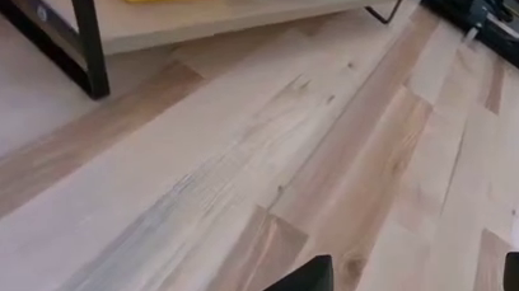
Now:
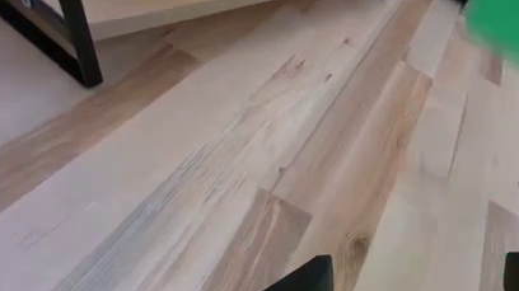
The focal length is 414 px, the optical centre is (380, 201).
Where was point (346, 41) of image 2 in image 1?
[350, 64]
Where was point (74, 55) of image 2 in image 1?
[84, 68]
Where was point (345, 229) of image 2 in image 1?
[340, 250]
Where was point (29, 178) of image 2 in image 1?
[31, 187]
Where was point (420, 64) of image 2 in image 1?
[421, 90]
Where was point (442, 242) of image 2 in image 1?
[435, 267]
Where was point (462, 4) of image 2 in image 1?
[464, 33]
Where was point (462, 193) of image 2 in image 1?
[456, 219]
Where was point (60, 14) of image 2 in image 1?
[75, 28]
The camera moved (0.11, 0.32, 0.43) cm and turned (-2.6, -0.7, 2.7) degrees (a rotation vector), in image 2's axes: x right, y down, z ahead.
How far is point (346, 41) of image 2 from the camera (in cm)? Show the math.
Match in image 1: (350, 64)
Lens distortion: small
With the camera's turn undone = (350, 64) rotated by (2.6, 0.7, -2.7) degrees = (348, 44)
Disparity in y = 44 - 41 = 3 px, too small to triangulate
Depth by eye ~ 43.6 cm
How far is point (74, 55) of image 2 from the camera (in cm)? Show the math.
Match in image 1: (84, 68)
Lens distortion: small
With the camera's turn undone = (84, 68) rotated by (2.6, 0.7, -2.7) degrees = (81, 62)
Disparity in x = 81 - 74 = 7 px, too small to triangulate
Depth by eye ~ 24.2 cm
